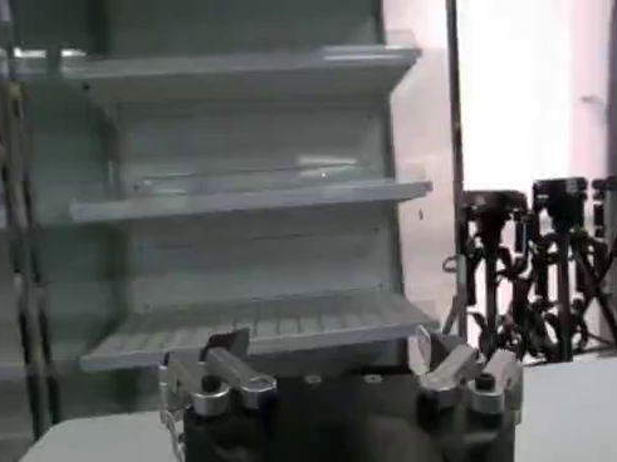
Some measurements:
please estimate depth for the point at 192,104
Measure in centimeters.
135.3 centimeters

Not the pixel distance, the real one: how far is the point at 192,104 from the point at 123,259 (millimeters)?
545 millimeters

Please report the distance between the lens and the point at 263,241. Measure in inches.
54.2 inches

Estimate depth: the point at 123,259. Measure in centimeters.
131.9 centimeters

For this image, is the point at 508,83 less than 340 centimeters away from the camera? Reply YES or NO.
YES

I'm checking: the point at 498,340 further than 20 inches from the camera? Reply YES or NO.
YES

